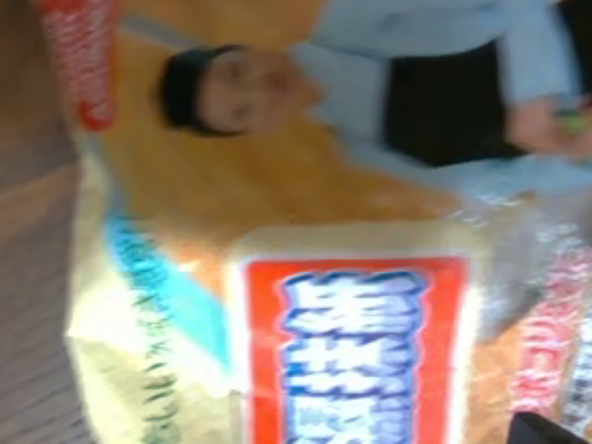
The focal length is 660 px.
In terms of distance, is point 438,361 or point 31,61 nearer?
point 438,361

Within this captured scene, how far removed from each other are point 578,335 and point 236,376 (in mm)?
66

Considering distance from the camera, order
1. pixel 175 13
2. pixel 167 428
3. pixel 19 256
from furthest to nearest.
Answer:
pixel 19 256 > pixel 167 428 > pixel 175 13

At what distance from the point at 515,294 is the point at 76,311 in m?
0.088

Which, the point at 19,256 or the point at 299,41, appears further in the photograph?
the point at 19,256

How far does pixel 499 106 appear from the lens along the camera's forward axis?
4.67 inches

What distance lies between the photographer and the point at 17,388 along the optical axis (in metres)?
0.168

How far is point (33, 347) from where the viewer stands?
0.546 feet

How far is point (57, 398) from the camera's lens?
16.9 centimetres

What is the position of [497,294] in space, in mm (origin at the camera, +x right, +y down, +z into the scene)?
(37, 14, 129)

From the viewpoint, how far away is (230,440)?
5.39 inches

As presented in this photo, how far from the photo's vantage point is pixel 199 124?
0.118 meters

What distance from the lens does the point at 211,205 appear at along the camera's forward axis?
12.2cm

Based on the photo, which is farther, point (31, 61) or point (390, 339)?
point (31, 61)

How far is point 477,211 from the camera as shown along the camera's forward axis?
0.400ft

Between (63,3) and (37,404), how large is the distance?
0.351 feet

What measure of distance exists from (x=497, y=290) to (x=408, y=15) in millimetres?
53

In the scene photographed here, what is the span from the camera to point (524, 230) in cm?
12.4

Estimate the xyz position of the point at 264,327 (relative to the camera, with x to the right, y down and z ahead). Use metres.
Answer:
(-0.007, 0.021, 0.130)

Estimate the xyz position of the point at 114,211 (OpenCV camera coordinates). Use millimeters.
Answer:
(-35, -2, 124)

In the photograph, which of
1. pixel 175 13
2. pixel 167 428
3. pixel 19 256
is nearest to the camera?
pixel 175 13

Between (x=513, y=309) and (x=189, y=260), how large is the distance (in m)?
0.062

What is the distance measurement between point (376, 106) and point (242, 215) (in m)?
0.031
